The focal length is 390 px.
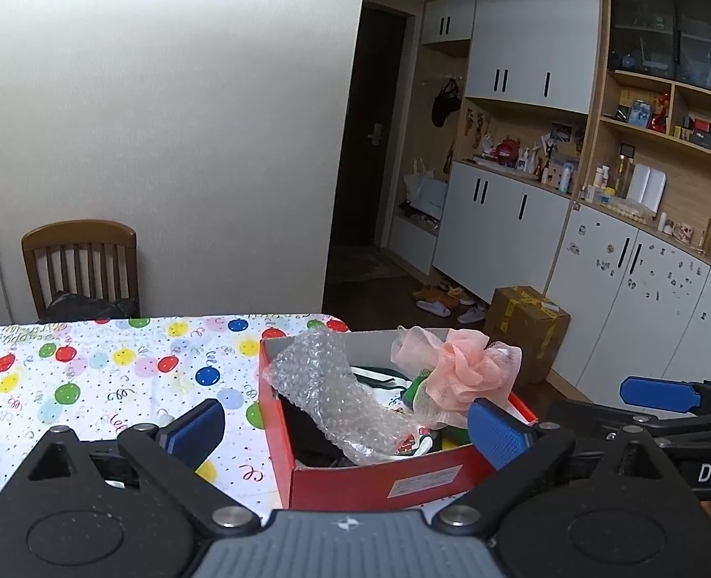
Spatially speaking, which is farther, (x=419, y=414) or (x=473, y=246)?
(x=473, y=246)

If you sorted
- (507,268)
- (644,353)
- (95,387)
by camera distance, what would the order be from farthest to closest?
(507,268), (644,353), (95,387)

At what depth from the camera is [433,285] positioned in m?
2.815

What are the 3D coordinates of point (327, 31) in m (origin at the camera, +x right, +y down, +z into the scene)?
(-0.092, -0.892, 1.122)

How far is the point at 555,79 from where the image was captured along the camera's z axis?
5.447 feet

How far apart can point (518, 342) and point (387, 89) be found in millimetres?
2261

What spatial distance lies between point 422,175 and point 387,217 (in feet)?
1.573

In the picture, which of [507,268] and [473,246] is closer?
[507,268]

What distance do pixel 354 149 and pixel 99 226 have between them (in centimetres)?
232.5

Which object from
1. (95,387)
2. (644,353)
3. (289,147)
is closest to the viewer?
(95,387)

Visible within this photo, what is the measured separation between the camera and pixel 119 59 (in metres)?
0.874

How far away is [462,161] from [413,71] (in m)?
0.955

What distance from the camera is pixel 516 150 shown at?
236.5 cm

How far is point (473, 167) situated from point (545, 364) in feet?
4.245

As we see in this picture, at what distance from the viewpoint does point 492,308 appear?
1.913 metres

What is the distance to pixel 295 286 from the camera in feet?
4.953

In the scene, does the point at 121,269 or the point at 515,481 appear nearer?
the point at 515,481

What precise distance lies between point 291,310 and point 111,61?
1.160 m

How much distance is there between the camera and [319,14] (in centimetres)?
108.1

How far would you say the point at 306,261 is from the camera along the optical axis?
4.868ft

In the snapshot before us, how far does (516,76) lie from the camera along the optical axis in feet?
6.171

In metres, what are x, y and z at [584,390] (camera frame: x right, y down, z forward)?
(1.172, 0.499, 1.676)

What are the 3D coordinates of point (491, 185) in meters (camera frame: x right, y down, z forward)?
(0.828, -0.636, 2.206)
